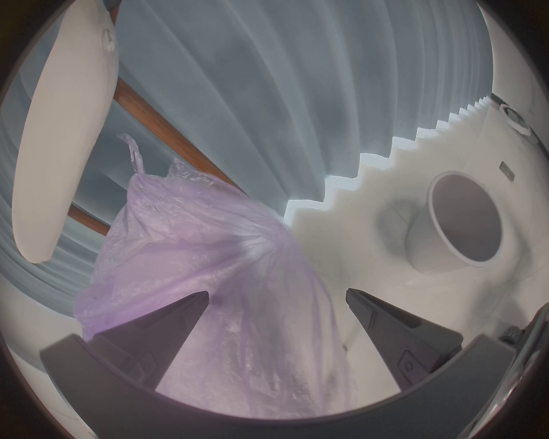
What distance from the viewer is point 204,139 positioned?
0.947ft

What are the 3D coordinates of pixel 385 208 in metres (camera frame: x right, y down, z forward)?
(0.416, -0.043, 0.480)

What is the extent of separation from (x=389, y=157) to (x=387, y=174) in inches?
4.51

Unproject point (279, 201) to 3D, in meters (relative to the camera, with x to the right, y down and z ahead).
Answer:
(0.016, -0.074, 0.583)

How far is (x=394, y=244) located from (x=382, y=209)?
0.140 meters

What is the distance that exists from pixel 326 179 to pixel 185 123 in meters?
0.595

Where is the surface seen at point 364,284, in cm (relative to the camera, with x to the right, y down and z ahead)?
(28.3, 20.6, 40.5)

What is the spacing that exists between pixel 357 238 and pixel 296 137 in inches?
15.26

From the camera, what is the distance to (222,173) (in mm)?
269

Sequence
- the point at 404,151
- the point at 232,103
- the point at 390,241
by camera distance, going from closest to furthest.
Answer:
the point at 232,103
the point at 390,241
the point at 404,151

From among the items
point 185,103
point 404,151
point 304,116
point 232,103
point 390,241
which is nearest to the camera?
point 185,103

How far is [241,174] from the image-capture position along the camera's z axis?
402 millimetres

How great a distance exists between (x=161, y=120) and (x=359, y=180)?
68.3cm

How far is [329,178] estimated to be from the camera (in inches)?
25.60

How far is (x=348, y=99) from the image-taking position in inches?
11.80

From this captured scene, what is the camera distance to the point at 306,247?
0.554 metres

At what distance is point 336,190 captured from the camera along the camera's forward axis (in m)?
0.610

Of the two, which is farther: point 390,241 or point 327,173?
point 327,173

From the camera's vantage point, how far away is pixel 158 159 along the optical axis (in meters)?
0.307

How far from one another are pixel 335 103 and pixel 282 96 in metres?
0.175

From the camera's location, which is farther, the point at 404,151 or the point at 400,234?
the point at 404,151

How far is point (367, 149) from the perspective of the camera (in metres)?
0.554

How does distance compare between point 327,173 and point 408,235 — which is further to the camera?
point 327,173
